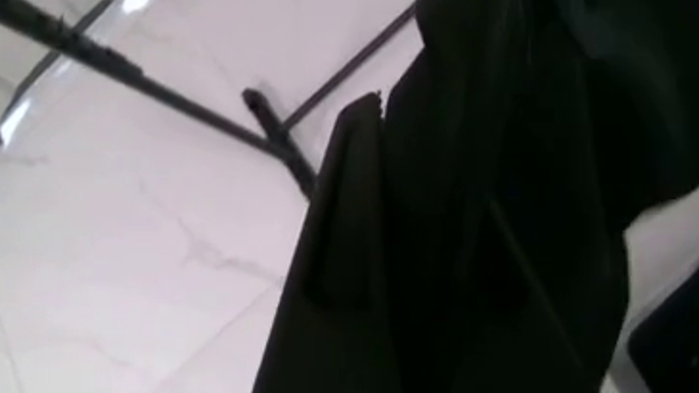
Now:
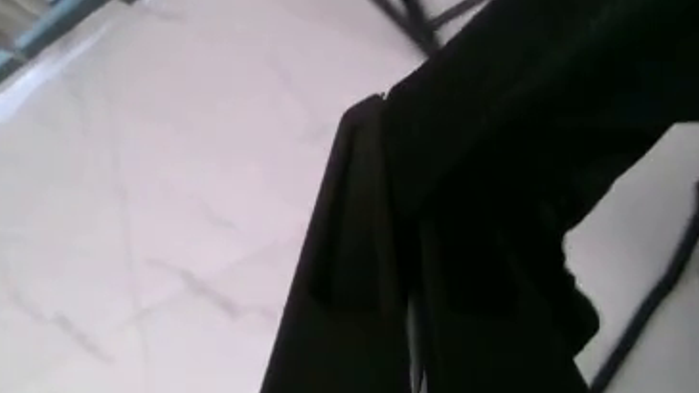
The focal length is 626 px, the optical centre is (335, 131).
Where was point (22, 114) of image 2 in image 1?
out of view
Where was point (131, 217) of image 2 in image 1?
[24, 378]
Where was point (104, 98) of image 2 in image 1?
out of view
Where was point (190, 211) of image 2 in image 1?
[85, 358]
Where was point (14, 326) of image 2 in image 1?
out of view
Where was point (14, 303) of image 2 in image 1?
out of view
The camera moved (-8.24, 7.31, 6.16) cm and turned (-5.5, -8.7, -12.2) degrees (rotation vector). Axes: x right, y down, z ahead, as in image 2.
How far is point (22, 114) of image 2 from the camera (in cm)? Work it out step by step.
Match in image 1: out of view, so can't triangulate
Estimated depth ≈ 178.5 cm
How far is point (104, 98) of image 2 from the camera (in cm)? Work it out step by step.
Match in image 1: out of view, so can't triangulate
Estimated depth ≈ 162.7 cm
